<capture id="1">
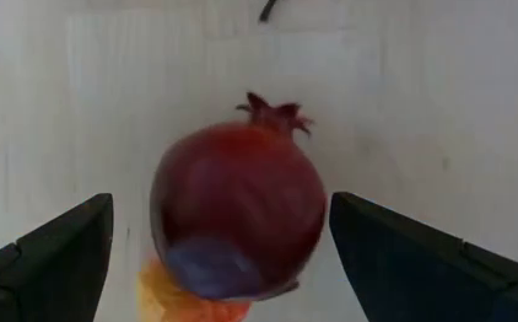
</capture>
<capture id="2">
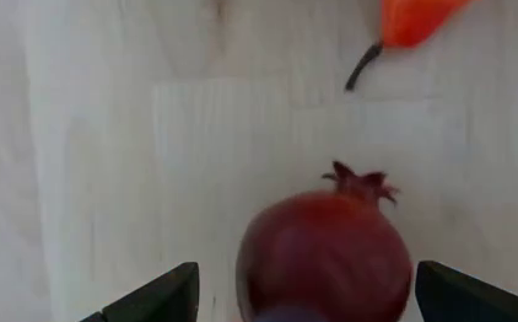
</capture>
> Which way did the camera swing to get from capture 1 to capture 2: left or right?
left
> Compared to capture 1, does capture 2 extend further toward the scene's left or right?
left
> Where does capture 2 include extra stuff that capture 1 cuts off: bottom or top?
top
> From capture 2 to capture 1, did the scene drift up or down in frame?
up
